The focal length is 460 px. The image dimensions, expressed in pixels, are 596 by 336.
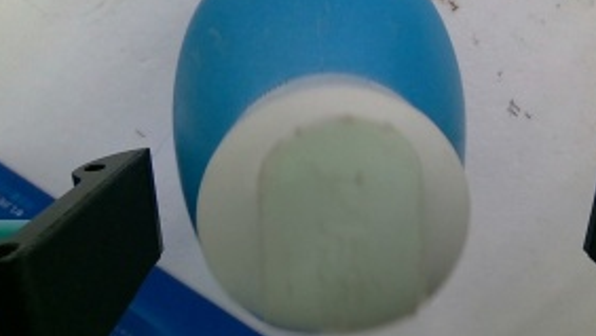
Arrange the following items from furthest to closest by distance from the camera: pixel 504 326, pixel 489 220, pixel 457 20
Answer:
1. pixel 504 326
2. pixel 489 220
3. pixel 457 20

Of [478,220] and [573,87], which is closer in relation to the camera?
[573,87]

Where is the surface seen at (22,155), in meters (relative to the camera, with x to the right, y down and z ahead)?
(-0.145, -0.007, 0.251)

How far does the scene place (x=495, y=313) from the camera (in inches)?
11.12

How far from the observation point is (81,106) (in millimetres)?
243

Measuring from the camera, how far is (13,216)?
0.228m

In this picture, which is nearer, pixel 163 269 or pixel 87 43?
pixel 87 43

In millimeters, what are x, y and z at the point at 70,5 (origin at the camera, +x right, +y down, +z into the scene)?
(-109, -79, 227)

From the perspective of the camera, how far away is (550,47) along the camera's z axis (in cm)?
22.9

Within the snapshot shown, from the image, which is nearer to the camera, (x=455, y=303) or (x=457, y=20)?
(x=457, y=20)

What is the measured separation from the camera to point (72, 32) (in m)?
0.231

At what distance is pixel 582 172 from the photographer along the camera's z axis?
25.1 centimetres

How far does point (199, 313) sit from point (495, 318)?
18.1 cm

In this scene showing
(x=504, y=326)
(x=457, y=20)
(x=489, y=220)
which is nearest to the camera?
(x=457, y=20)

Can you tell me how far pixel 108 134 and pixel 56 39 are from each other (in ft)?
0.171

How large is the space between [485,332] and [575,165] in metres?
0.119

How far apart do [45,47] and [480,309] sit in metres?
0.285

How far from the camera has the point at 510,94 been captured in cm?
23.7

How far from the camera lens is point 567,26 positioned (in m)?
0.226

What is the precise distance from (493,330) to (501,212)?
0.083 m

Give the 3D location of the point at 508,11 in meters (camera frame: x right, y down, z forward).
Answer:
(0.107, -0.080, 0.224)

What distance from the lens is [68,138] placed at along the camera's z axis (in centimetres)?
24.8

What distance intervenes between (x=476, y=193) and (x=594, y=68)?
92 mm
